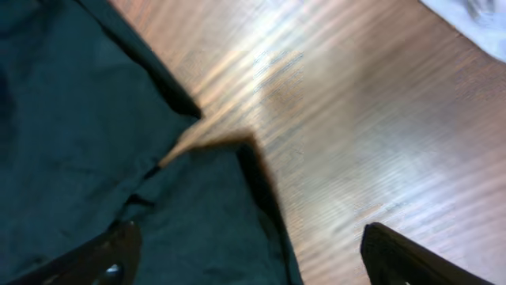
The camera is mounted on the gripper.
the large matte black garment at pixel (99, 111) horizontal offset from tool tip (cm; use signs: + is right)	-13.9
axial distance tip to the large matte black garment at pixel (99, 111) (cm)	14.9
